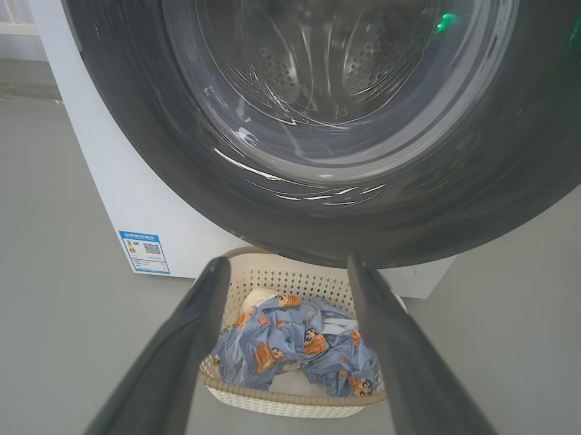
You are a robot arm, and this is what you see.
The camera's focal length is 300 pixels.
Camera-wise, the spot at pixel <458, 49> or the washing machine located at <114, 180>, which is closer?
the spot at pixel <458, 49>
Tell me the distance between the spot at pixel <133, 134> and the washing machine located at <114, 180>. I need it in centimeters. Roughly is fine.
11cm
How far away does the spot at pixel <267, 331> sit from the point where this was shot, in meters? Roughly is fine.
0.41m
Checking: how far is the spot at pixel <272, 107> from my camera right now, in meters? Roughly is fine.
0.38m
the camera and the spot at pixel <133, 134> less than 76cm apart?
yes
